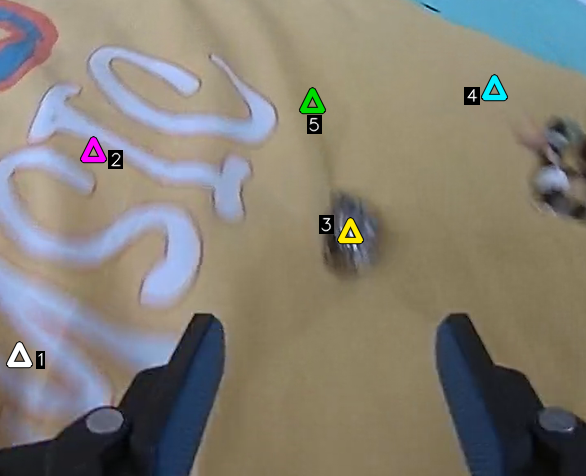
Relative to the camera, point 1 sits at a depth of 15.7 centimeters.
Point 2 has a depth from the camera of 21.6 centimeters.
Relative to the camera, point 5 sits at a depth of 26.0 centimeters.
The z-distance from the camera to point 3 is 22.2 centimeters.
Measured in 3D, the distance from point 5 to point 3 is 8.1 centimeters.
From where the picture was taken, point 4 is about 28.8 centimeters away.
